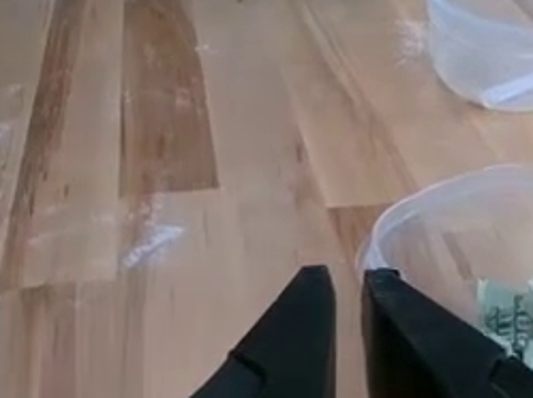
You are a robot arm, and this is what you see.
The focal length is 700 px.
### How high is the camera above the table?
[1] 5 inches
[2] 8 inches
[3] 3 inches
2

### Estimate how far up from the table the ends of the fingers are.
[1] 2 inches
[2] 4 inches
2

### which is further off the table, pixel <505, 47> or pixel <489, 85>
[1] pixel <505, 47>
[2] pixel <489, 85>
1

